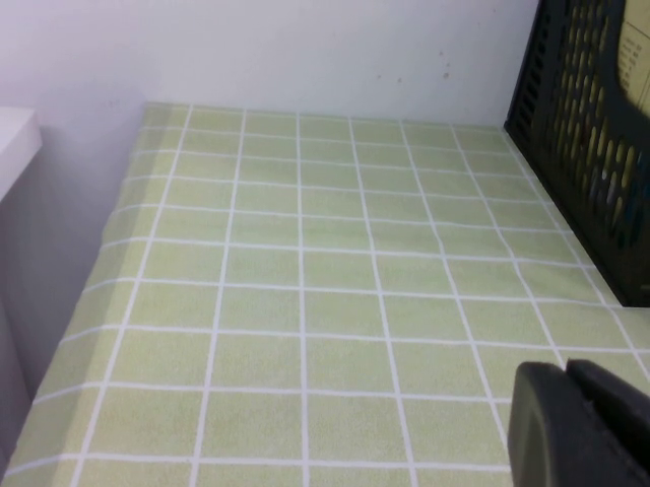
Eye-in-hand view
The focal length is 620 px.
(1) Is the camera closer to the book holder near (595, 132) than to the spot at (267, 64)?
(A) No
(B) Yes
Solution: B
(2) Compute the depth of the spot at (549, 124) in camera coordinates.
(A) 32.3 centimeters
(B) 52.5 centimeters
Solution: B
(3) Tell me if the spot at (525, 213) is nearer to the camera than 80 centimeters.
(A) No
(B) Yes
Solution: B
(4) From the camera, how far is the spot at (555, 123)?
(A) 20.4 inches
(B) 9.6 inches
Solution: A
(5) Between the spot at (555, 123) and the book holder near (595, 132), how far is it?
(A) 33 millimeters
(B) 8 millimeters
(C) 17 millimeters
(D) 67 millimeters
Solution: D
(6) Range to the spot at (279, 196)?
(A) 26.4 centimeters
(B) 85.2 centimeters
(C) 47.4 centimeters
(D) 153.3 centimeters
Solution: C
